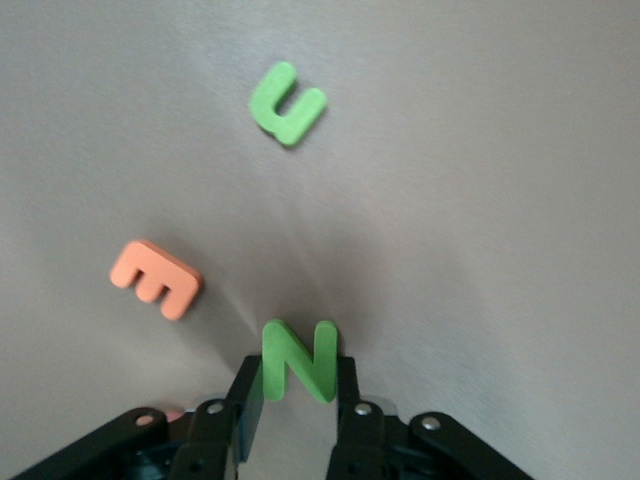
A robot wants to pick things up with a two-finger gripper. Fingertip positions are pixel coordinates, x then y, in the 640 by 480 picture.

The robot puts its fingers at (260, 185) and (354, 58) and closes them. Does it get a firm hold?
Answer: Yes

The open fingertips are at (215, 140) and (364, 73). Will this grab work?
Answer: Yes

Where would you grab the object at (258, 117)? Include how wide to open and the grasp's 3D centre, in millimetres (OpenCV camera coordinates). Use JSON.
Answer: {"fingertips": [[238, 67], [334, 145]], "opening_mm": 46, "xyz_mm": [-14, -52, 148]}

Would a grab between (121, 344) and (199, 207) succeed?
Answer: Yes

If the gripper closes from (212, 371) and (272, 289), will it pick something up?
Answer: No

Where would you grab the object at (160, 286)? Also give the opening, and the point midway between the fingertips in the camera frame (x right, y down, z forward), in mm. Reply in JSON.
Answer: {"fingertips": [[132, 320], [188, 233]], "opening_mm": 44, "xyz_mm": [-66, 13, 156]}

